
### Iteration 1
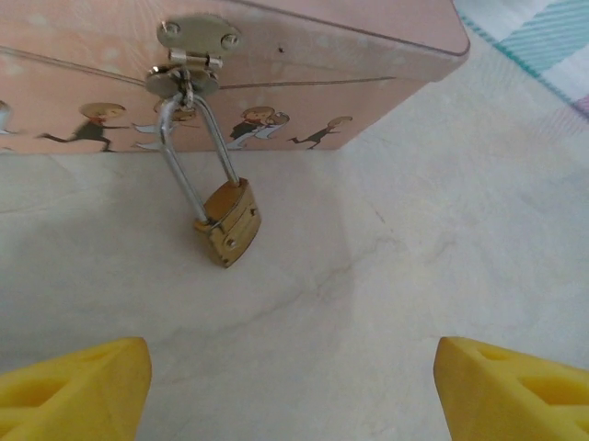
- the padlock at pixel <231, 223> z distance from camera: 143 millimetres.

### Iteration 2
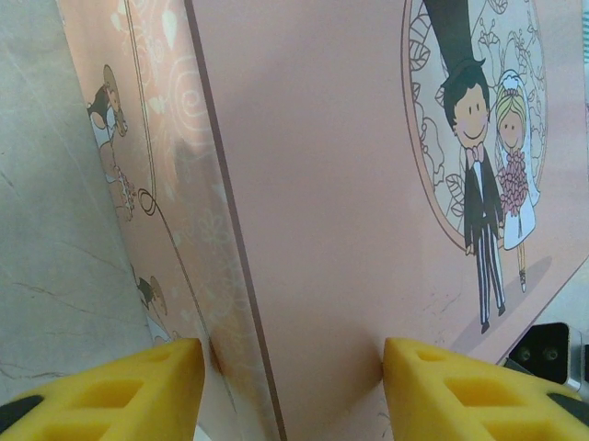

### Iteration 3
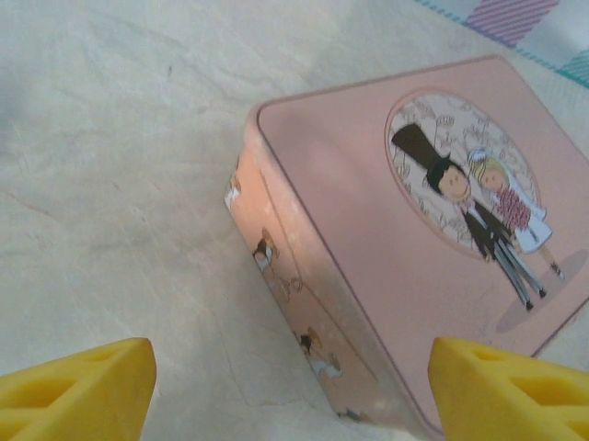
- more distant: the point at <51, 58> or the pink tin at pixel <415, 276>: The point at <51, 58>.
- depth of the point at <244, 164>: 202 millimetres.
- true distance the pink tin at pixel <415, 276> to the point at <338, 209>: 50 millimetres.
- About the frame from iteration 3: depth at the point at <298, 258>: 187 millimetres.
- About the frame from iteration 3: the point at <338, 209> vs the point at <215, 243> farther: The point at <215, 243>.
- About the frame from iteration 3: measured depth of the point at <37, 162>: 215 millimetres.
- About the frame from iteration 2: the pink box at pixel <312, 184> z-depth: 81 millimetres.
